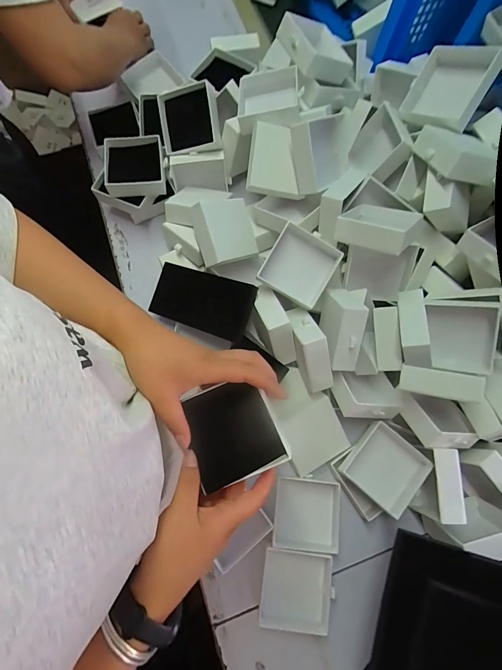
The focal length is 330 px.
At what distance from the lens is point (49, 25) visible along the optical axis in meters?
0.41

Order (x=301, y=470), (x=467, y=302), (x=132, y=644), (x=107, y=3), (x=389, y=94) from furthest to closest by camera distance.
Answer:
(x=107, y=3)
(x=389, y=94)
(x=301, y=470)
(x=467, y=302)
(x=132, y=644)

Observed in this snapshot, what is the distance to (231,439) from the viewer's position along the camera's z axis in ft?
1.53

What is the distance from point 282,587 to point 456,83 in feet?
2.41

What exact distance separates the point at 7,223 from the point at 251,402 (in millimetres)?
341

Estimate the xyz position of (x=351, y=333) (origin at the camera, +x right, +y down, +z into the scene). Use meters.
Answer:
(0.127, -0.002, 0.419)

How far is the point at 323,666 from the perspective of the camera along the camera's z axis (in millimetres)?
439

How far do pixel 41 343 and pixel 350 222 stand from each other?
0.37 meters

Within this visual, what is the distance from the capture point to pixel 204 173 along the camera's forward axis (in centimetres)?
57.0

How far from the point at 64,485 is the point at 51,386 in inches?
2.07

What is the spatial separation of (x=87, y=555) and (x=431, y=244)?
1.752 feet

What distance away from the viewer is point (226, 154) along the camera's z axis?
1.827ft

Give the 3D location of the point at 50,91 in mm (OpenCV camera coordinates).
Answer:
(-748, -909, 1234)

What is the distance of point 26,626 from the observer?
0.15m

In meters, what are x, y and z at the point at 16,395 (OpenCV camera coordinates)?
(-0.116, 0.030, 0.165)

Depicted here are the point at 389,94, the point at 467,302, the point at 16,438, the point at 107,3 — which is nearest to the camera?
the point at 16,438

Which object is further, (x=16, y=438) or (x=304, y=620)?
(x=304, y=620)

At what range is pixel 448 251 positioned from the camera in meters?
0.47

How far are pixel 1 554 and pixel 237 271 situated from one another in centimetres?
46.9

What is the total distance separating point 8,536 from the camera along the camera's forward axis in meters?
0.15

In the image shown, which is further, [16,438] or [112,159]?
[112,159]

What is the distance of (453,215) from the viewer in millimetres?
465

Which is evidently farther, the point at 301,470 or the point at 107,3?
the point at 107,3
